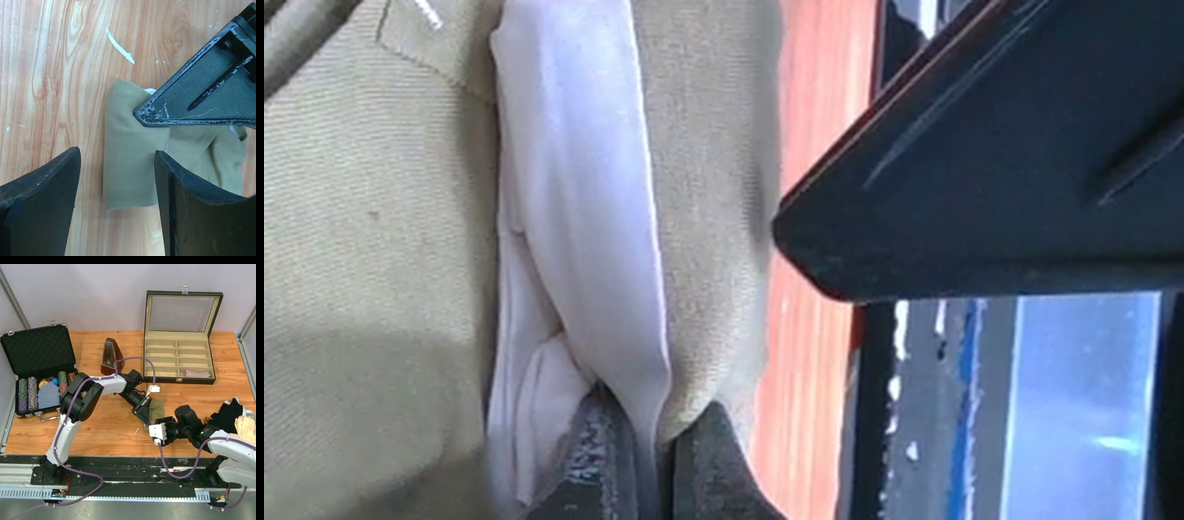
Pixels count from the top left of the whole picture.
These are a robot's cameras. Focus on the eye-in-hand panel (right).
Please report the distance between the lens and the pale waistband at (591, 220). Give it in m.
~0.128 meters

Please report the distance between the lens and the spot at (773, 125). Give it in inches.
~6.1 inches

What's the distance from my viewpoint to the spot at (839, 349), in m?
~0.260 meters

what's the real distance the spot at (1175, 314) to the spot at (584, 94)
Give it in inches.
~35.3 inches

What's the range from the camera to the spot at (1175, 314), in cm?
~93.3 centimeters

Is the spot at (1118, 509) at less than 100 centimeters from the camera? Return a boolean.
True

